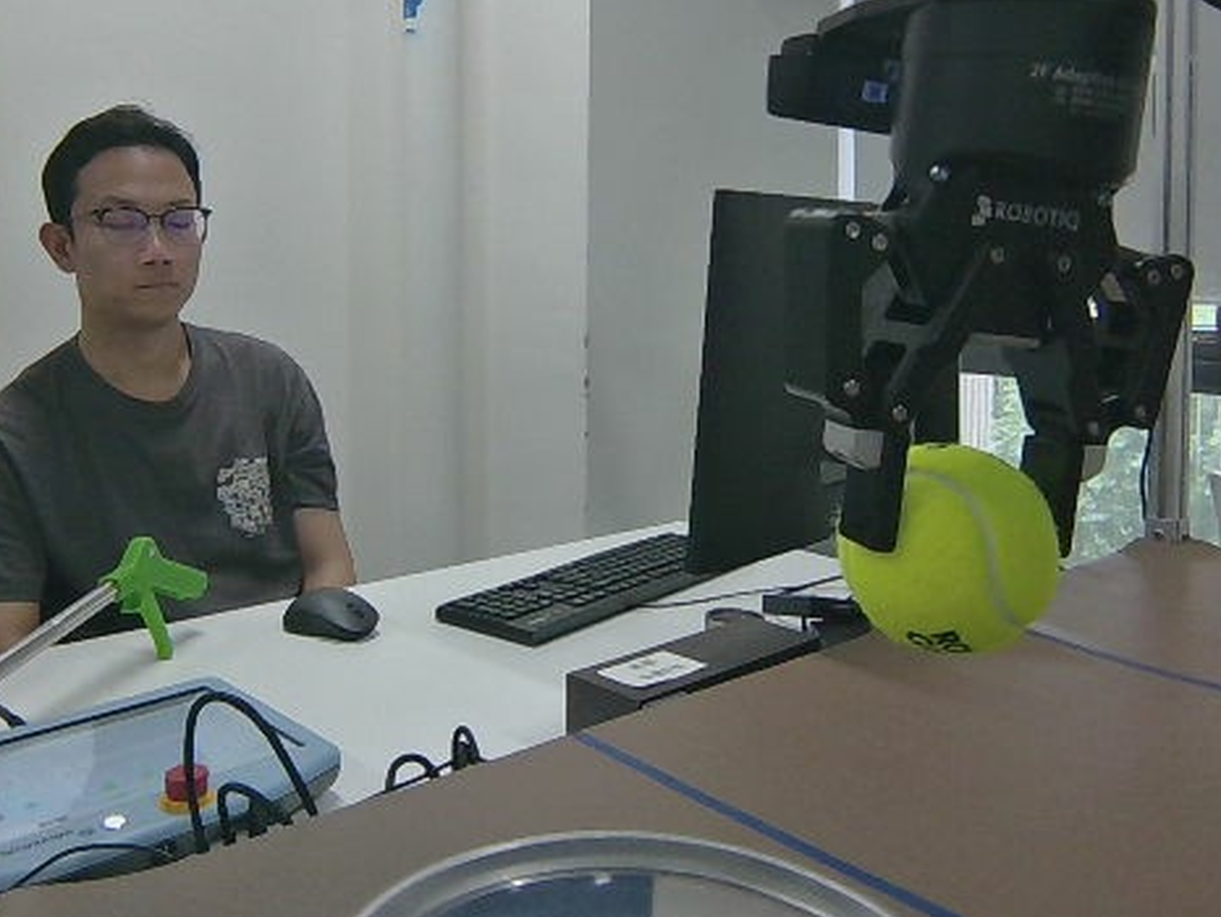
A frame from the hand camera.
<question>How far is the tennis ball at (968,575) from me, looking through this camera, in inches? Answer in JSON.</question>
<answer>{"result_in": 14.0}</answer>
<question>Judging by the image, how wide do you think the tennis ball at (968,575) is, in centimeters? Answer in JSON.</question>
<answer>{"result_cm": 6.4}</answer>
